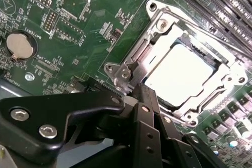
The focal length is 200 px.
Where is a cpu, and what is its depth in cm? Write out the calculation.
Pixel: (178, 73)
Endpoints: (163, 99), (197, 55)
Span in pixels = sqrt((197 - 163)**2 + (99 - 55)**2) = 56 px
Real span ~ 4.3 cm
Distance = focal length * real span / span in pixels = 200 * 4.3 / 56 = 15.4 cm
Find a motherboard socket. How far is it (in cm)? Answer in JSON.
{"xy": [155, 27], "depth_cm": 13.9}
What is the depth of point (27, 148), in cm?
6.8
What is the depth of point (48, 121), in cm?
7.7
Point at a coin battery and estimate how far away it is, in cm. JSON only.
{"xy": [20, 45], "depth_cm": 14.9}
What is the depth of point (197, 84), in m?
0.160
